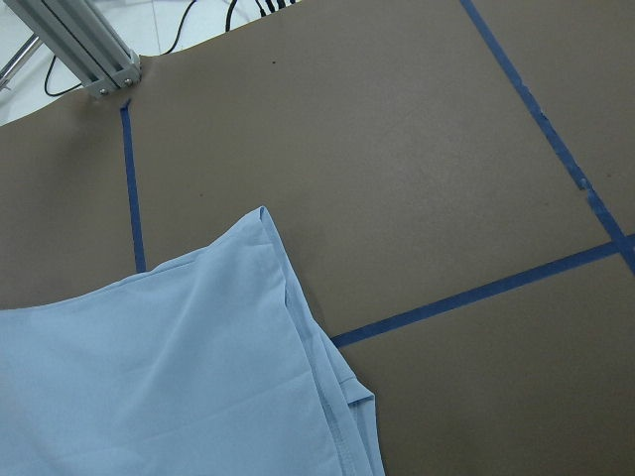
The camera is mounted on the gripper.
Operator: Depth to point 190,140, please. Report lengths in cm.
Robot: 49.9
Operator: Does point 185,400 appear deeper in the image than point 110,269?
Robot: no
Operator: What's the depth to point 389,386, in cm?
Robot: 34.9
